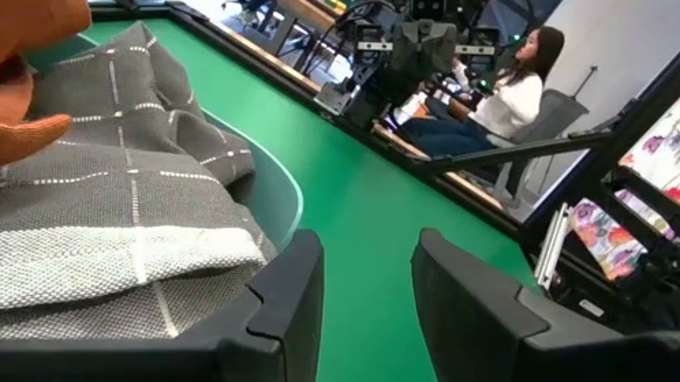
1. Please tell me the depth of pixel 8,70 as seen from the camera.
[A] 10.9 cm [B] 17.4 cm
B
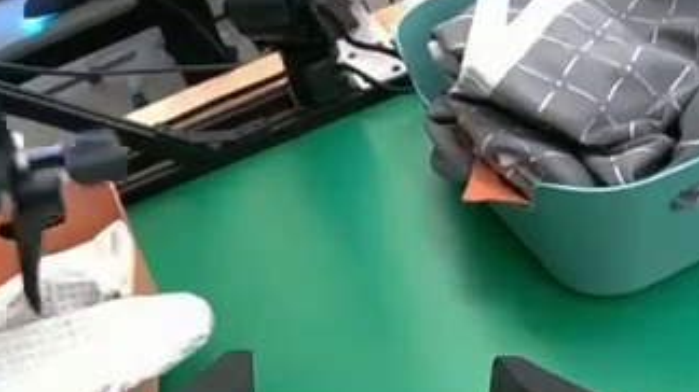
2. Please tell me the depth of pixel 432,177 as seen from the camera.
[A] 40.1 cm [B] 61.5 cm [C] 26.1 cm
B
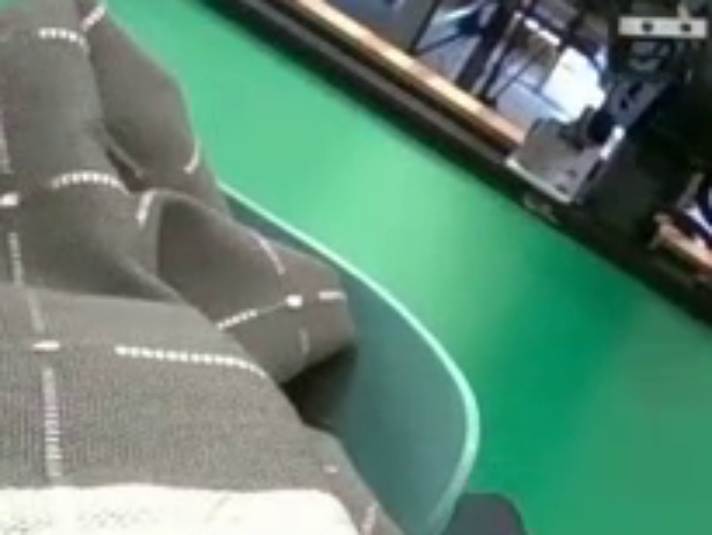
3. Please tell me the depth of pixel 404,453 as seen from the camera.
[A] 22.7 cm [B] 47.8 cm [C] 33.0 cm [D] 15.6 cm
A
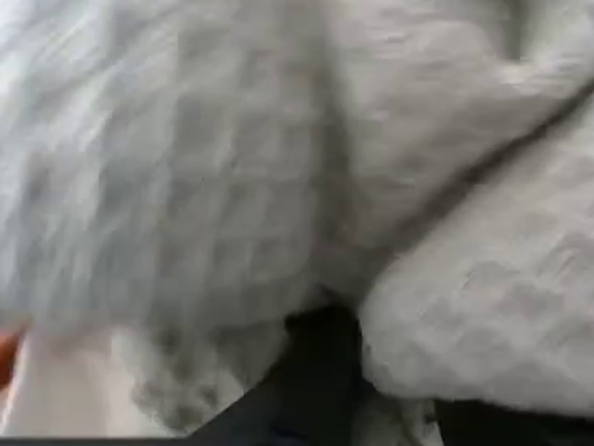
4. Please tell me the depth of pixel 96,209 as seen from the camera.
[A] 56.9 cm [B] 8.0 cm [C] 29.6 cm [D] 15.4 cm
B
